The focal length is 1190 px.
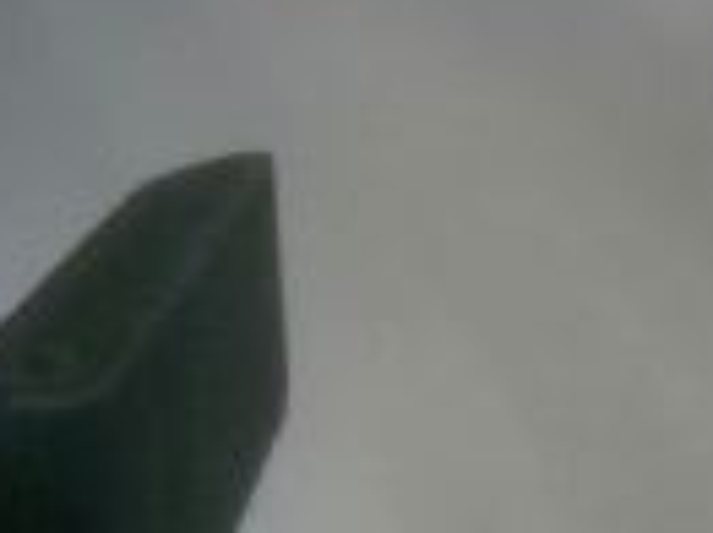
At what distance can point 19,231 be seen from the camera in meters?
0.251

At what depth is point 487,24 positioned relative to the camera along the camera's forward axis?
0.270m

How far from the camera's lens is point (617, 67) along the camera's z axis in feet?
0.841

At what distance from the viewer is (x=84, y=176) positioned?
258 mm

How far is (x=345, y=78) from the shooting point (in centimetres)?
26.5

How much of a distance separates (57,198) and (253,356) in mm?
168

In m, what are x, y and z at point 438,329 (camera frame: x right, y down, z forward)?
(0.016, 0.011, 0.222)

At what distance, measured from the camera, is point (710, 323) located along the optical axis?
0.213 metres

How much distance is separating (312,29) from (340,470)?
11.3 centimetres

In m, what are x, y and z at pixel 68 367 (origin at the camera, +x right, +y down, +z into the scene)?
(-0.017, 0.006, 0.074)

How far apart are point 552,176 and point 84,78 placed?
0.359 ft

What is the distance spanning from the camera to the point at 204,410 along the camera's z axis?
8.7 cm

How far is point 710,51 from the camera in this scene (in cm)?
25.5

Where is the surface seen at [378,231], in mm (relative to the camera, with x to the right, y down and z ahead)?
(5, -7, 237)

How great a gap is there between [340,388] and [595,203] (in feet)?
0.206

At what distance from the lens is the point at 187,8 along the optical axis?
287 millimetres
